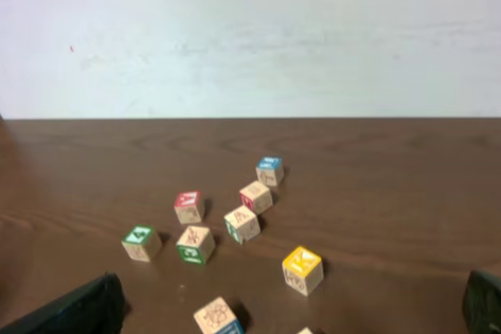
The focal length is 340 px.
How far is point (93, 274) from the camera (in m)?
0.409
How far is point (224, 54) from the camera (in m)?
0.618
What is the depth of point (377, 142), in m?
0.548
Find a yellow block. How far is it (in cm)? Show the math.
Location: (301, 262)
Edges: (292, 252), (311, 271)
Apparent size = √((311 - 292)² + (271 - 252)²) = 27 px
True size ≈ 2.8 cm
Distance from the camera = focal length · true size / apparent size = 340 · 2.8 / 27 = 35.3 cm
